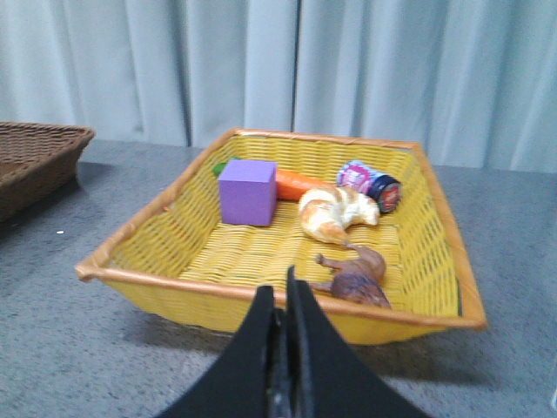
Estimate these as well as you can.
[INFO] nearest to cam (the point at (534, 342)|the point at (379, 165)): the point at (534, 342)
[INFO] the point at (155, 366) depth (from camera): 32.7 centimetres
[INFO] camera depth of the point at (117, 318): 37.5 centimetres
[INFO] deeper object, the point at (261, 405) vs the point at (553, 88): the point at (553, 88)
[INFO] the point at (78, 383) depth estimate: 31.2 centimetres
